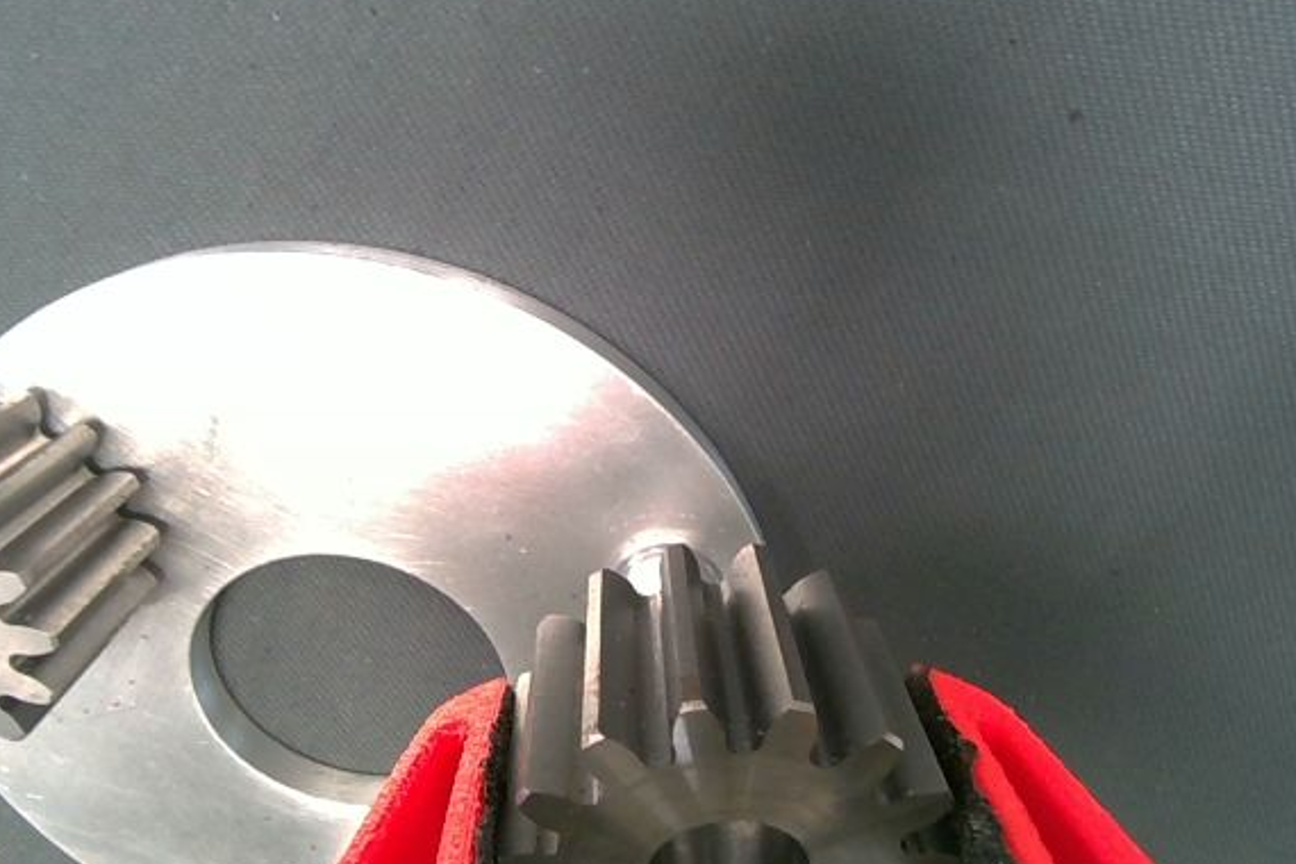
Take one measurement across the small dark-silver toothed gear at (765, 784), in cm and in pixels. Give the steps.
Physical span ≈ 3.7 cm
Edges: (515, 777), (946, 790)
Span in pixels = √((946 − 515)² + (790 − 777)²) = 431 px
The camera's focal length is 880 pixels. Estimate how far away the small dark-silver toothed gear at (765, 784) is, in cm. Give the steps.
Distance = focal length × physical span / span in pixels = 880 × 3.7 / 431 = 7.6 cm
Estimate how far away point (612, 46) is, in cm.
10.1
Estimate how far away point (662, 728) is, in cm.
7.6
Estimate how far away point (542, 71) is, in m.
0.102
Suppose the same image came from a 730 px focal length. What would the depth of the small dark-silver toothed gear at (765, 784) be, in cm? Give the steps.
Distance = focal length × physical span / span in pixels = 730 × 3.7 / 431 = 6.3 cm
